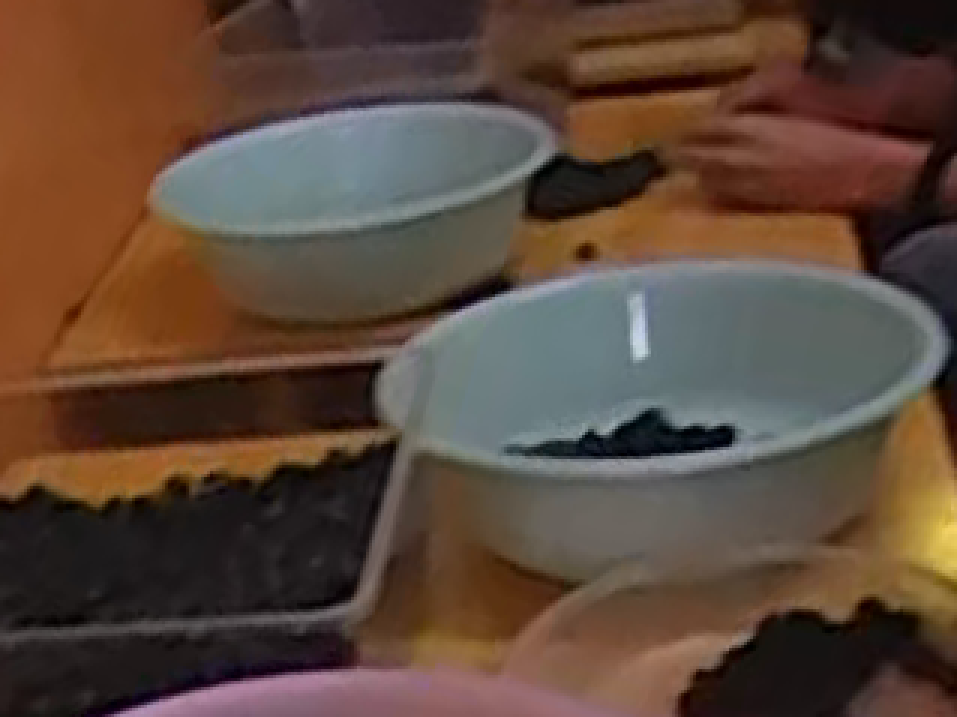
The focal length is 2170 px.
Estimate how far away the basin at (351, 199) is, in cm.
174.7
